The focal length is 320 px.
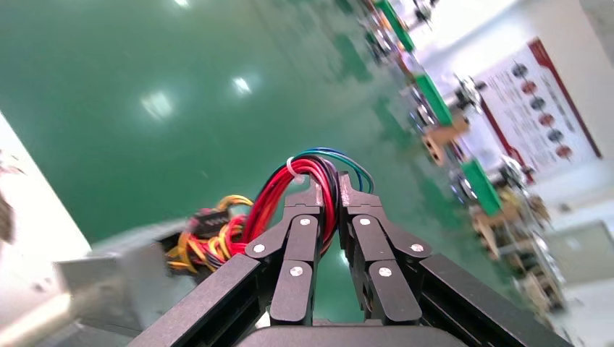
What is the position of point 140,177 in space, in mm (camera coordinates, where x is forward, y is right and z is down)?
(1415, -757, 2)

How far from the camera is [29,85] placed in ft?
4.08

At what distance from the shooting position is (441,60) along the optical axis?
5.21 meters

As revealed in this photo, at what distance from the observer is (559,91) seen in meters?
5.04

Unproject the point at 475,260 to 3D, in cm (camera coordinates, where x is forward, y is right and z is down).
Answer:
(414.3, 219.5, 110.7)

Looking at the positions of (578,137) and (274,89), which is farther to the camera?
(578,137)

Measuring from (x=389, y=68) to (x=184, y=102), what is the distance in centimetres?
401.4

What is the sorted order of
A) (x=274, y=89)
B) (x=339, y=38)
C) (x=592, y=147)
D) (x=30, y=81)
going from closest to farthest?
(x=30, y=81)
(x=274, y=89)
(x=339, y=38)
(x=592, y=147)

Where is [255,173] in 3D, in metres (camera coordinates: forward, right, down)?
(1.937, -0.329, -0.019)

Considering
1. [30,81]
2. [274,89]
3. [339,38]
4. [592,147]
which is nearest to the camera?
[30,81]

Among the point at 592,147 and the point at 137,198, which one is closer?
the point at 137,198

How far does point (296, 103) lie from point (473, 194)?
3.59m

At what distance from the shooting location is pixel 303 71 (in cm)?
293.2

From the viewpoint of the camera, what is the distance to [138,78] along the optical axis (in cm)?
162.2

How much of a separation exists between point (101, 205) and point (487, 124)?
19.275ft

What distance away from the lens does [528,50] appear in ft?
16.04

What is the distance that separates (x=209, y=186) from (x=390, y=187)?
6.809ft

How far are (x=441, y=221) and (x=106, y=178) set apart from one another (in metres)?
3.57

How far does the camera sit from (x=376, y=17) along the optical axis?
16.781 feet

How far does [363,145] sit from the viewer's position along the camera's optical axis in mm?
3196

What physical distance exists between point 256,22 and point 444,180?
11.141 feet

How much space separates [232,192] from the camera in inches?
68.97
